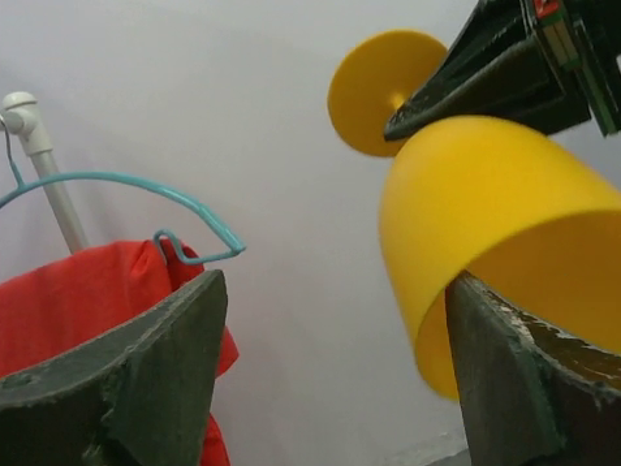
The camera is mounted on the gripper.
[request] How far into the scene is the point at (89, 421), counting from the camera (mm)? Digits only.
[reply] 71
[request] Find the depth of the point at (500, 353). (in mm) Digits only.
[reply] 97
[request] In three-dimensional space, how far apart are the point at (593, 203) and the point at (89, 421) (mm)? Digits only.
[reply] 126
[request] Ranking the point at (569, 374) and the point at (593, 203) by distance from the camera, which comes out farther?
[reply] point at (593, 203)
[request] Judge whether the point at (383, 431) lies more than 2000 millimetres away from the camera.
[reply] no
